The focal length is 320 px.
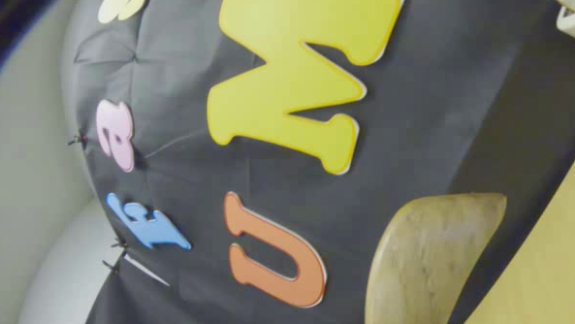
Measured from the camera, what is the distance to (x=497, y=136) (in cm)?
38.0

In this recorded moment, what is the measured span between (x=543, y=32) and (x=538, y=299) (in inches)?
17.12

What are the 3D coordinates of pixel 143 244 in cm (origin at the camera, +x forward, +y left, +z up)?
(95.7, 49.6, -24.9)

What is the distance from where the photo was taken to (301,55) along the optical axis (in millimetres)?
461

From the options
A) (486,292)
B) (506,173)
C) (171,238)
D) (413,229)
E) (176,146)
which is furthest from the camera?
(171,238)

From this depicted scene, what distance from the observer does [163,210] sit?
814 mm

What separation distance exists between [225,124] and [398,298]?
548 mm

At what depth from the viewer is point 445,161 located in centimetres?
42.5

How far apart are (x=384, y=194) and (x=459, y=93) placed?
216 millimetres

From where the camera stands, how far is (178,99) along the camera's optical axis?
0.616 m

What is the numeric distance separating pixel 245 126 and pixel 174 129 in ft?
0.652

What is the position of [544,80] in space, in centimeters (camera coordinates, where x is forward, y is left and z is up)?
(32.4, -31.6, 15.9)

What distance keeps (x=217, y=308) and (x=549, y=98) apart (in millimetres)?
995

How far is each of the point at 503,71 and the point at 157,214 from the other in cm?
85.0

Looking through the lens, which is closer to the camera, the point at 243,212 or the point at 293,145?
the point at 293,145

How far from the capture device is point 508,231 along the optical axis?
0.427m

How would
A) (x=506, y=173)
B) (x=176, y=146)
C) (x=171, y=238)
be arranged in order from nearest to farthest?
(x=506, y=173), (x=176, y=146), (x=171, y=238)

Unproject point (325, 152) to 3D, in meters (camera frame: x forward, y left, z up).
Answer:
(0.516, -0.060, 0.017)

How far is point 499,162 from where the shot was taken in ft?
1.288

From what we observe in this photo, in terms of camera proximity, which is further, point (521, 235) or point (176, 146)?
point (176, 146)

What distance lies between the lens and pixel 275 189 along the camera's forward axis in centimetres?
59.7

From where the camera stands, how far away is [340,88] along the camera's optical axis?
0.457m
